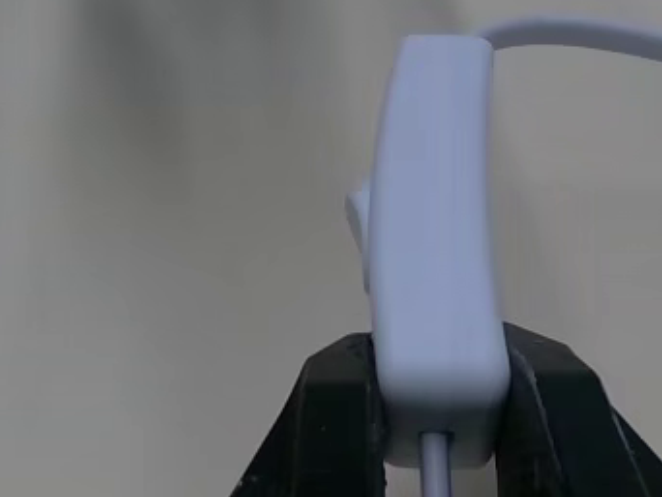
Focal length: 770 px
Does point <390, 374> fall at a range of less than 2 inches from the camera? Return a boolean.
False
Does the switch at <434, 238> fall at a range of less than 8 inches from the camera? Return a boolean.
True
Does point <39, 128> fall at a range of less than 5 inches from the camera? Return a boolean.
False
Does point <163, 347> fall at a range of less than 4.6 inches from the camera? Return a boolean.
False
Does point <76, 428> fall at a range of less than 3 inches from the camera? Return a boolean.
False
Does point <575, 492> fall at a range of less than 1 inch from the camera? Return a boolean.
False
